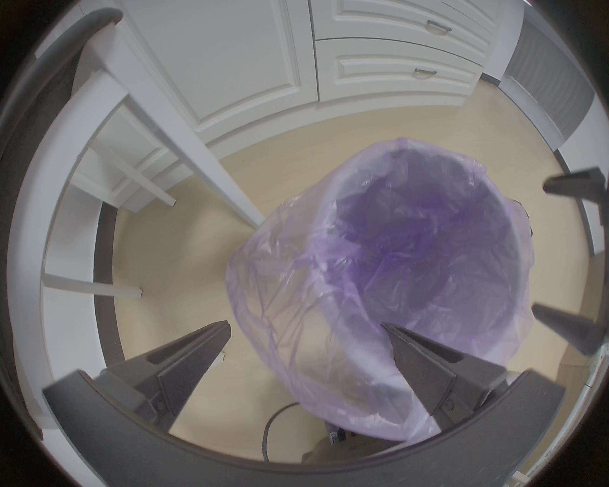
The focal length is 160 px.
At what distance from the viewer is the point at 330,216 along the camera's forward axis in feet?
0.42

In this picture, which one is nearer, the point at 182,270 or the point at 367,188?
the point at 367,188

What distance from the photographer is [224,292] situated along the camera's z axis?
36.4cm

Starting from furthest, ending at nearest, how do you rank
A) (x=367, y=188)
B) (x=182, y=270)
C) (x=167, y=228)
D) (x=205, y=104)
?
(x=167, y=228) > (x=182, y=270) > (x=205, y=104) > (x=367, y=188)

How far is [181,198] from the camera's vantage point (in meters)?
0.46

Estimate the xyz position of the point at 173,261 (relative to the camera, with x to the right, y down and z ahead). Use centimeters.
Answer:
(-38.8, 5.2, 40.5)

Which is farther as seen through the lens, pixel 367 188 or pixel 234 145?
pixel 234 145

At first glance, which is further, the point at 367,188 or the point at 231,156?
the point at 231,156

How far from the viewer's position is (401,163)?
0.15 metres

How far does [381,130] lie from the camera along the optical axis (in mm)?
438

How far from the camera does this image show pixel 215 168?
18.0 centimetres

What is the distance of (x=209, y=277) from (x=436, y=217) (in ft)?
1.57

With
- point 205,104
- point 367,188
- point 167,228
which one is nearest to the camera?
point 367,188

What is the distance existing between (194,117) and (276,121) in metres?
0.23

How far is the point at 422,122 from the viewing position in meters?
0.44

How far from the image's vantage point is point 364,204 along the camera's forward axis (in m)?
0.18

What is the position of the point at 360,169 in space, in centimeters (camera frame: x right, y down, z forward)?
(5.1, -6.8, 13.7)

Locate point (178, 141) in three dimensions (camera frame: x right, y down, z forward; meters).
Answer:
(-0.125, -0.101, 0.120)

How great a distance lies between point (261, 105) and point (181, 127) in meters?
0.35

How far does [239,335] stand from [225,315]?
58 mm

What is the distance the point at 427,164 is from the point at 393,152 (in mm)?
47

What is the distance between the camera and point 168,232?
17.12 inches

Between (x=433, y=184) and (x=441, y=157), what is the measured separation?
0.03m
